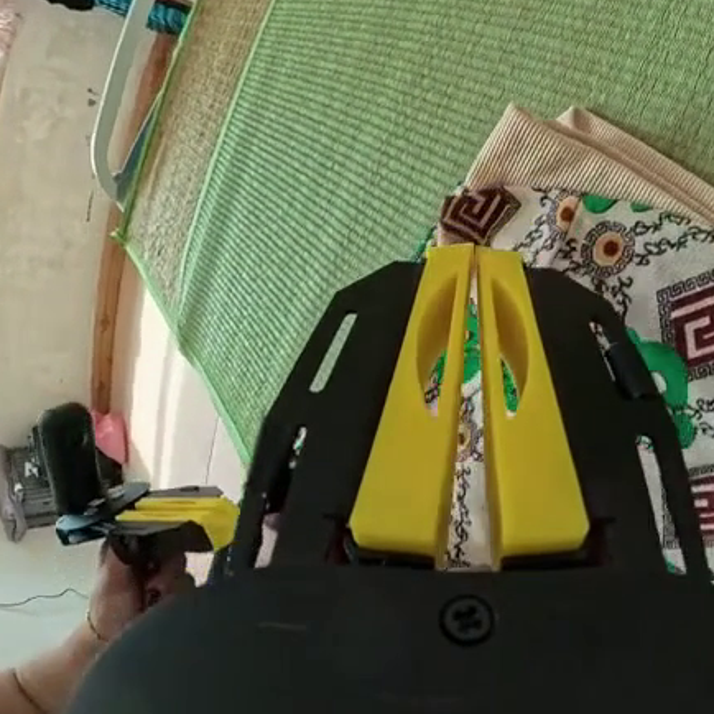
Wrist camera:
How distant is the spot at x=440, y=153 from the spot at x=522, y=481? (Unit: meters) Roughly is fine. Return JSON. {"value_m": 0.25}
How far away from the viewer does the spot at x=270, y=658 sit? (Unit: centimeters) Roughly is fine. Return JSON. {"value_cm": 5}
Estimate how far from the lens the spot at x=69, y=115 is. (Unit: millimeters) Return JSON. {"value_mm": 2210}
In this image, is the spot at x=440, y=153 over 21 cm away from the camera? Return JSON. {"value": true}
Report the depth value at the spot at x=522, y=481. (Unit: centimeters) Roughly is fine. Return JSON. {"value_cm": 7}
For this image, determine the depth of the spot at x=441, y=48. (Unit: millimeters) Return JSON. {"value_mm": 255}
